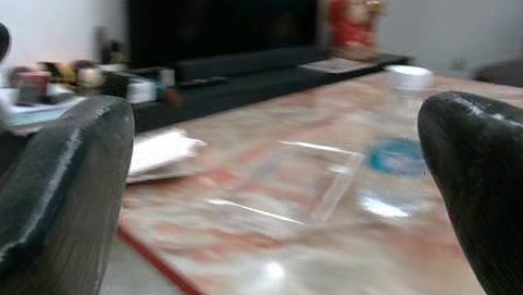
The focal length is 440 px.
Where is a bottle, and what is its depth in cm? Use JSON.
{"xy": [396, 148], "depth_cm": 38.1}
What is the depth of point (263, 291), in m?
0.311
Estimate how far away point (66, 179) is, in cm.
6.3
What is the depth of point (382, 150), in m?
0.384
